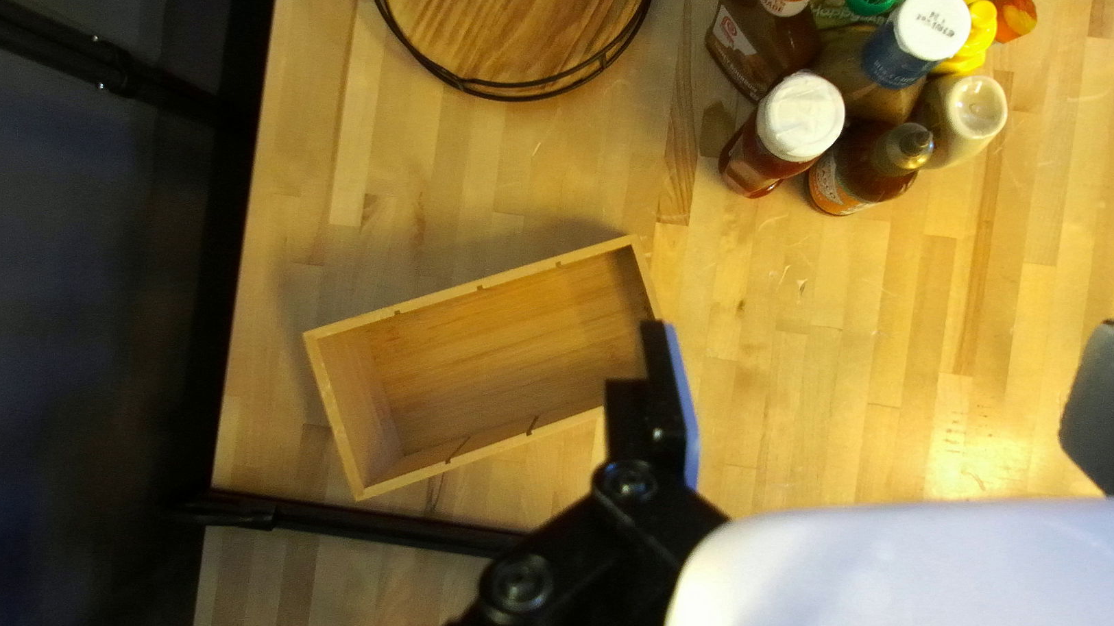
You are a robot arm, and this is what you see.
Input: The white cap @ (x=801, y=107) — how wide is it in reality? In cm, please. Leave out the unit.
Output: 5.8
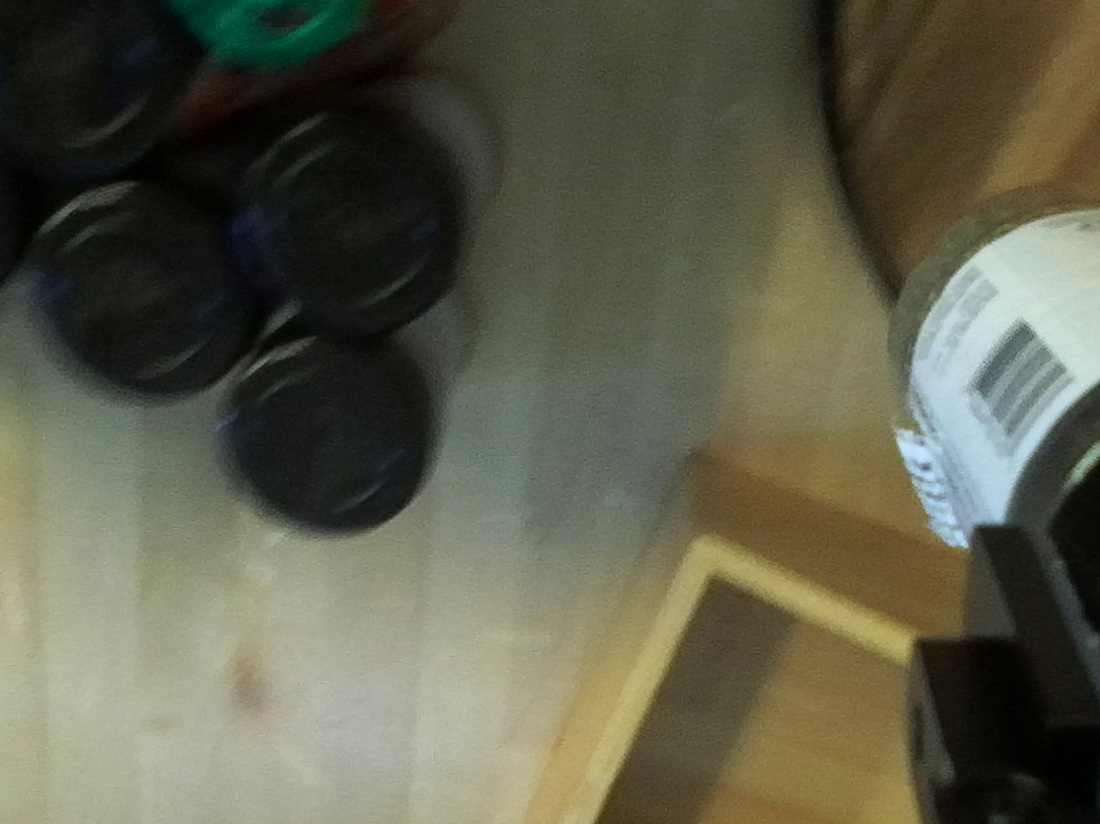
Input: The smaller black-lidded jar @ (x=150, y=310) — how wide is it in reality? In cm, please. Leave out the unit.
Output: 4.0
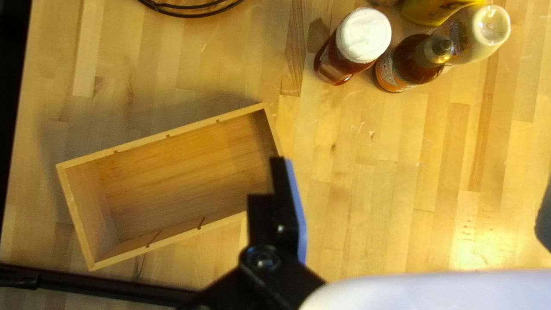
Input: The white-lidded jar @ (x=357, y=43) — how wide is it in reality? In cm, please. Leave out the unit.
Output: 5.2
